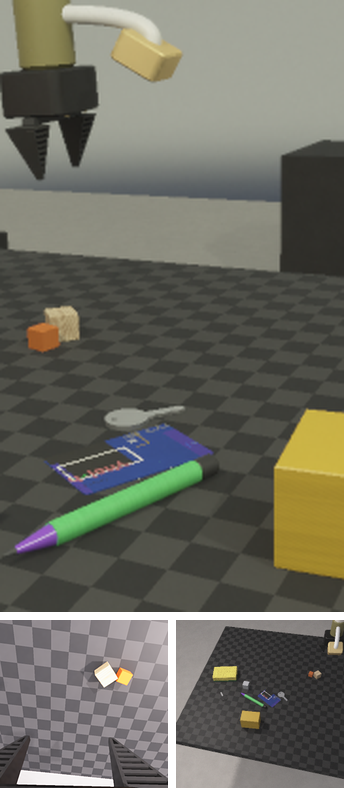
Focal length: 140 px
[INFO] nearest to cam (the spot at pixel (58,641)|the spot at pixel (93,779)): The spot at pixel (58,641)
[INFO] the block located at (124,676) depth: 201 millimeters
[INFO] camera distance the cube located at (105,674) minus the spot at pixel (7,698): -49 millimeters
